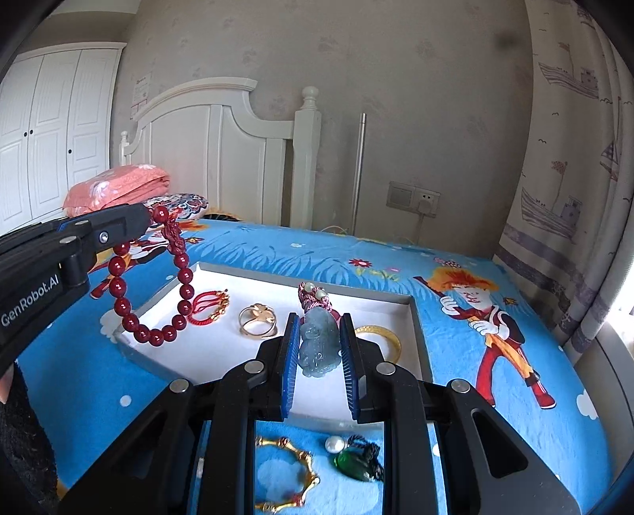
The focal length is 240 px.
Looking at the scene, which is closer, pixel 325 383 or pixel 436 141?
pixel 325 383

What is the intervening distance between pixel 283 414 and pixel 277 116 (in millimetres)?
974

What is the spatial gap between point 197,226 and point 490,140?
88.8 cm

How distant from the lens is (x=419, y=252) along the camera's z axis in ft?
1.608

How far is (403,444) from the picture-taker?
42 millimetres

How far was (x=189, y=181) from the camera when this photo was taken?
1.031 m

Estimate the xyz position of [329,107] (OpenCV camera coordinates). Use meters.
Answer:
(0.036, -0.537, 0.733)

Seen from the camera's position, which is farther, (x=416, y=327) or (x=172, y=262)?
(x=172, y=262)

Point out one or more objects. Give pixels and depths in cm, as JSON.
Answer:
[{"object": "blue cartoon bedsheet", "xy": [456, 357], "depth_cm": 22.7}]

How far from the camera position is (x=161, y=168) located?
42.52 inches

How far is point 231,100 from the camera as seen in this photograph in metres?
0.794

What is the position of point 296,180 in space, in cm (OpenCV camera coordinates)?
(-7.8, -28.1, 81.1)

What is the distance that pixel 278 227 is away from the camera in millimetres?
538

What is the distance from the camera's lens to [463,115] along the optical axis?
0.576 meters

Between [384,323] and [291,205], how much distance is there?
26.43 inches

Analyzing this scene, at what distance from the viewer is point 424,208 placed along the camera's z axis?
2.456 feet

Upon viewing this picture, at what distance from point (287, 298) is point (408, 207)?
2.054ft

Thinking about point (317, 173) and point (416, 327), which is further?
point (317, 173)
